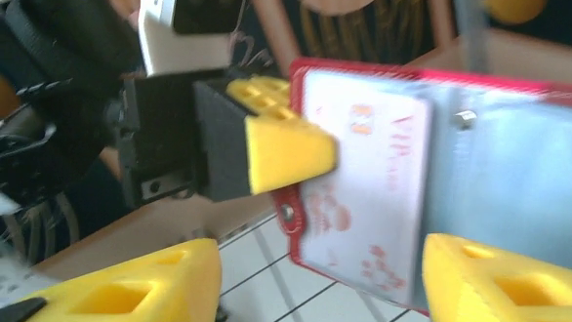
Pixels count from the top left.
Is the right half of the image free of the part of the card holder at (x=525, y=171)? no
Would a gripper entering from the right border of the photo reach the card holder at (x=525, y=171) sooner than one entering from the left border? yes
